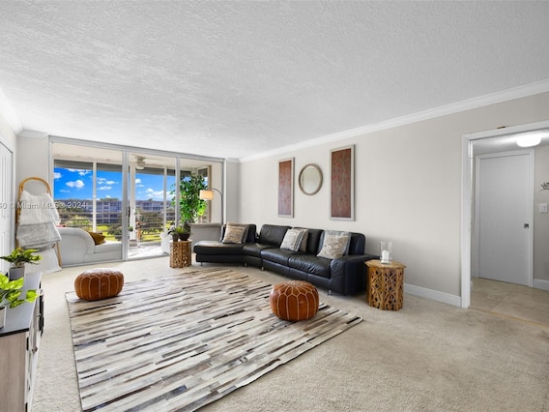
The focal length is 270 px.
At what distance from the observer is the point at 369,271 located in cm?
339

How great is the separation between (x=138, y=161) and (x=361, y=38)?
5.52 meters

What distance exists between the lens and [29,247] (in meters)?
4.44

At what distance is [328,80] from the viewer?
2.75 m

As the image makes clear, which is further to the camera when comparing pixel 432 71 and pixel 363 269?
pixel 363 269

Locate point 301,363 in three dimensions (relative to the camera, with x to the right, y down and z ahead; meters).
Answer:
(0.21, 1.24, 2.10)

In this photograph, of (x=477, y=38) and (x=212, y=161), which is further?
(x=212, y=161)

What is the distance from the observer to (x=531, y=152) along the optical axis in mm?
4277

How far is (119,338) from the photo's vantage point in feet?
7.93

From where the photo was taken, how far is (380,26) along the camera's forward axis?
1.92 meters

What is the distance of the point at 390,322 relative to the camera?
2864mm

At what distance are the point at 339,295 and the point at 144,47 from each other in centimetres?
357

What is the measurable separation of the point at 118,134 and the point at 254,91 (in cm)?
320

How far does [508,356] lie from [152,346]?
3.02m

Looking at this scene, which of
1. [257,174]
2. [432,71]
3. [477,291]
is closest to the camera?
[432,71]

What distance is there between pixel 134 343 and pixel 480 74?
4.11 m

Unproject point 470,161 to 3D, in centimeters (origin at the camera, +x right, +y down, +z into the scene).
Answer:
(245, -56, 336)

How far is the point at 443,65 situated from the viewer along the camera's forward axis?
2449 mm

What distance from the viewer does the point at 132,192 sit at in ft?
19.7

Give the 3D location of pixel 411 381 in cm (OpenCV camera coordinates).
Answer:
(96, 124, 189)

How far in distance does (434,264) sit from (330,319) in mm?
1739

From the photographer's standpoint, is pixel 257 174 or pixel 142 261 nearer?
pixel 142 261

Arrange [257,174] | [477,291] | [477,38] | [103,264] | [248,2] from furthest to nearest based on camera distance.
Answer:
1. [257,174]
2. [103,264]
3. [477,291]
4. [477,38]
5. [248,2]
